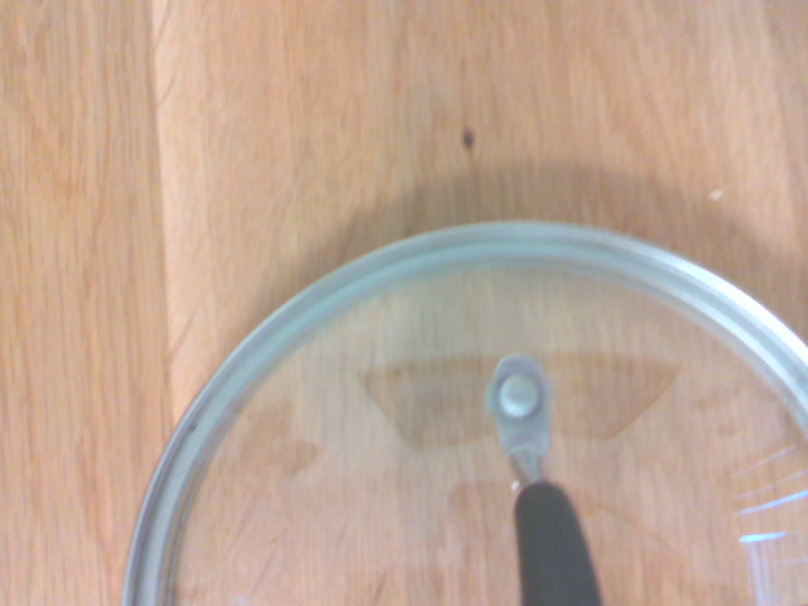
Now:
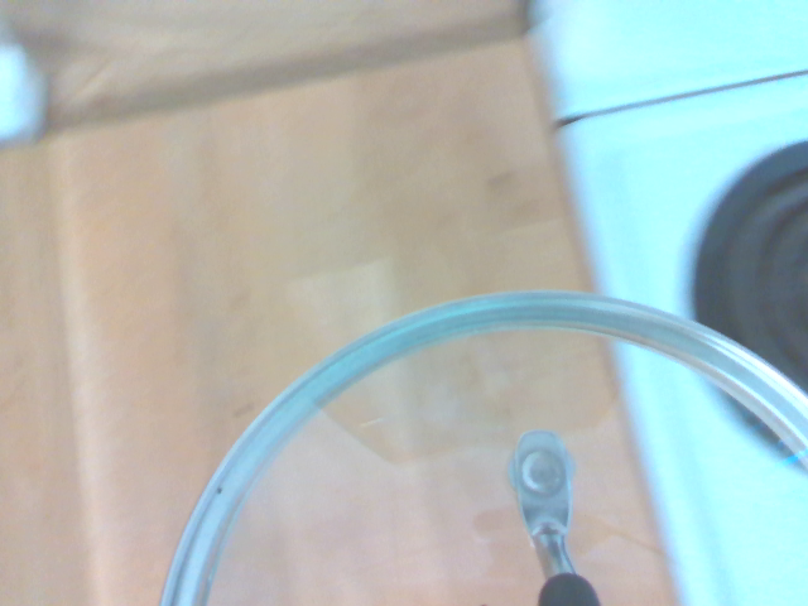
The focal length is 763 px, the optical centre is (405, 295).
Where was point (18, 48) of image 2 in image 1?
out of view
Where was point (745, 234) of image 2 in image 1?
out of view
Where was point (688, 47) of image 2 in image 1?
out of view
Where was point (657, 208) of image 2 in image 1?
out of view
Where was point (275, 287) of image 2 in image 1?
out of view
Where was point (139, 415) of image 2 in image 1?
[297, 129]
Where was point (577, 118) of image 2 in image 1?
out of view
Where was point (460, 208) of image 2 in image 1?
out of view
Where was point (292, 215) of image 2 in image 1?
out of view
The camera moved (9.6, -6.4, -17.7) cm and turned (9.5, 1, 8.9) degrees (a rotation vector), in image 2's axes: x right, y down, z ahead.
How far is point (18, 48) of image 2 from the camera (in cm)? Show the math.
In image 1: out of view, so can't triangulate
Depth by eye ~ 43.6 cm
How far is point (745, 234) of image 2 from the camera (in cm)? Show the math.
In image 1: out of view, so can't triangulate
Depth by eye ~ 39.3 cm
